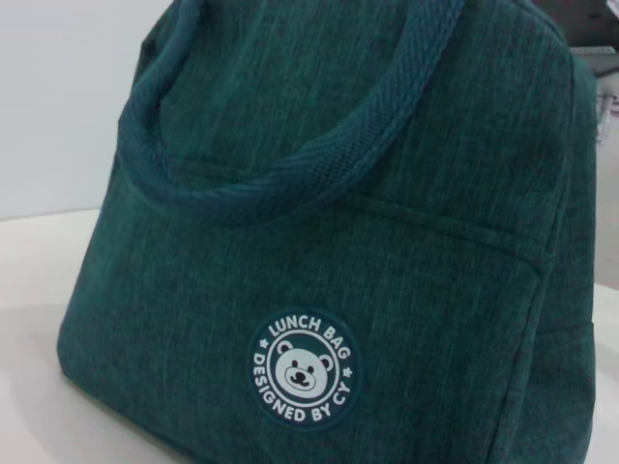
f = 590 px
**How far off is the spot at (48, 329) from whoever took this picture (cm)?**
32.1

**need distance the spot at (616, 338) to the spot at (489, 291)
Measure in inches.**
17.5

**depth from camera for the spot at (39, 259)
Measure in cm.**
40.7

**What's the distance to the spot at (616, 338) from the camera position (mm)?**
543

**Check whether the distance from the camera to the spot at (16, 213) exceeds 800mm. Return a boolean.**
False

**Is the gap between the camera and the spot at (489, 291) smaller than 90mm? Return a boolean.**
False

